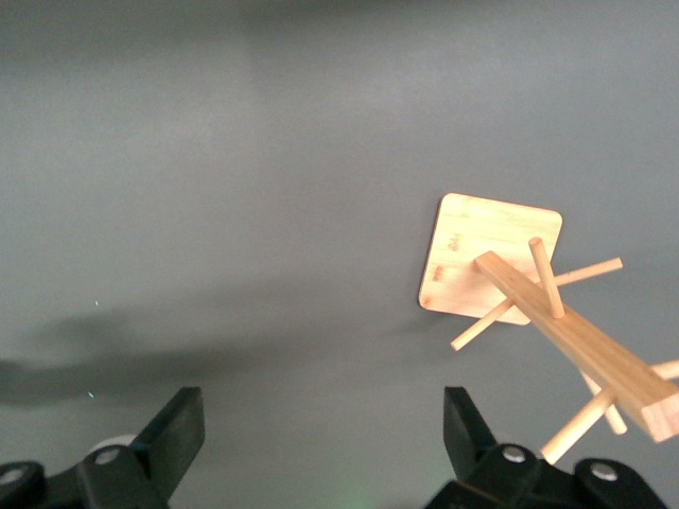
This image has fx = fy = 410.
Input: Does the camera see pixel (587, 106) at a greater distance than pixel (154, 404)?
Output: No
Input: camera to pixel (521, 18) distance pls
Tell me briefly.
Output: Pixel (521, 18) is at a depth of 19.1 inches.
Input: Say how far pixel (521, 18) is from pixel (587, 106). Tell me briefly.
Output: Straight-line distance, pixel (521, 18) to pixel (587, 106): 5.3 inches.
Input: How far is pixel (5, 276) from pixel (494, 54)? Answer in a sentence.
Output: Taking depth into account, pixel (5, 276) and pixel (494, 54) are 28.3 inches apart.
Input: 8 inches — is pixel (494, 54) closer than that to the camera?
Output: No
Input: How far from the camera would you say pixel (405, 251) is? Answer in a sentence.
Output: From the viewpoint of this photo, pixel (405, 251) is 21.9 inches away.
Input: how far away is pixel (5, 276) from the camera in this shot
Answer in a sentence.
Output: The distance between the camera and pixel (5, 276) comes out to 22.6 inches.
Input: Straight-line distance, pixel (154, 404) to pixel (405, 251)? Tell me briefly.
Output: Going straight from pixel (154, 404) to pixel (405, 251) covers 17.4 inches.
